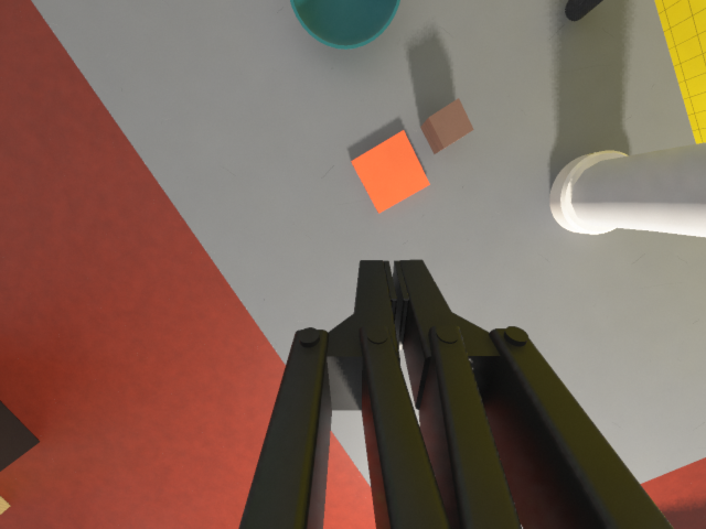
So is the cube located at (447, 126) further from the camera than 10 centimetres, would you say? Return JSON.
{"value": true}
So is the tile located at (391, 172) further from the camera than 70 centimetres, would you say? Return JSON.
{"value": false}
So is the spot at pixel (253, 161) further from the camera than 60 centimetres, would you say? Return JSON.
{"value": false}
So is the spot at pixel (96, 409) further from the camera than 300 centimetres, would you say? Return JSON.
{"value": false}
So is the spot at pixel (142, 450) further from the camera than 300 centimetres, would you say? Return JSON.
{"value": false}
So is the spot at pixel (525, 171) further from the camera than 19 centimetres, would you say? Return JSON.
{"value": true}
